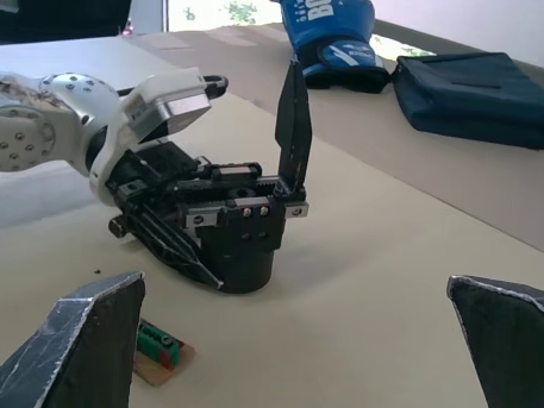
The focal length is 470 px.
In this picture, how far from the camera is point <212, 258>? 0.270 metres
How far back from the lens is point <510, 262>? 0.345 metres
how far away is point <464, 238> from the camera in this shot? 0.369 metres
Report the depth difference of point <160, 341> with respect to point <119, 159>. -0.066 metres
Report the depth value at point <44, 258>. 0.292 metres
